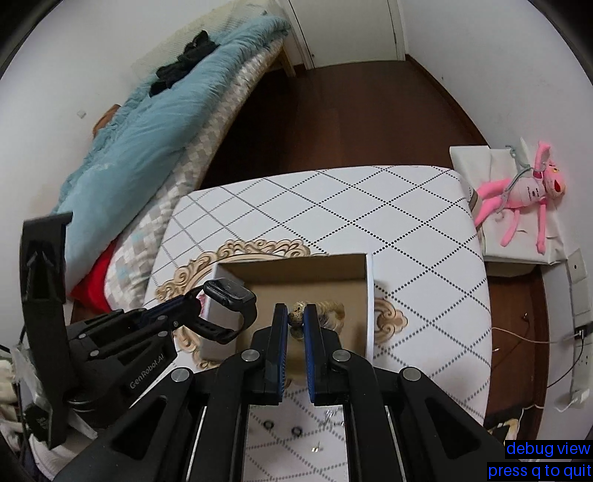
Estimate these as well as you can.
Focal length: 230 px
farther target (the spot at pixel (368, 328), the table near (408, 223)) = the table near (408, 223)
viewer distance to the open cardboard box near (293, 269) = 10 inches
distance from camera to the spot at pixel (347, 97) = 48 inches
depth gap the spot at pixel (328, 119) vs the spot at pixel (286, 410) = 36 inches
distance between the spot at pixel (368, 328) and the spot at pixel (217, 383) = 6 inches
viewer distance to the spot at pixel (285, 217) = 14 inches
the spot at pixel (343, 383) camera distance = 3 inches
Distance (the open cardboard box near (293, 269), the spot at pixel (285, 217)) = 5 inches
